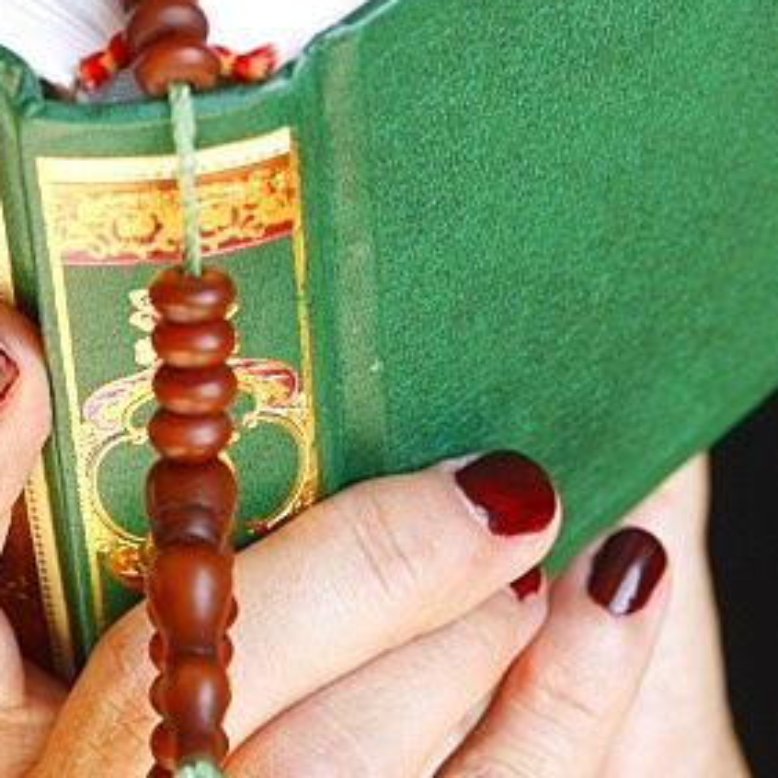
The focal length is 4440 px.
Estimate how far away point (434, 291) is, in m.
0.572
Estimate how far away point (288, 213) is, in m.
0.542
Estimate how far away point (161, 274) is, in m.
0.531
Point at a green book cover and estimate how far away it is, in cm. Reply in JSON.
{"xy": [343, 188], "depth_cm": 54.3}
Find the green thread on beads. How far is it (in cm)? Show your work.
Location: (186, 172)
Edge pixels: (180, 84), (194, 271)
Size in the image = √((194 - 180)² + (271 - 84)²) = 188 px
True size ≈ 2.2 cm
Distance from the camera = focal length × true size / size in the image = 4440 × 2.2 / 188 = 52.0 cm
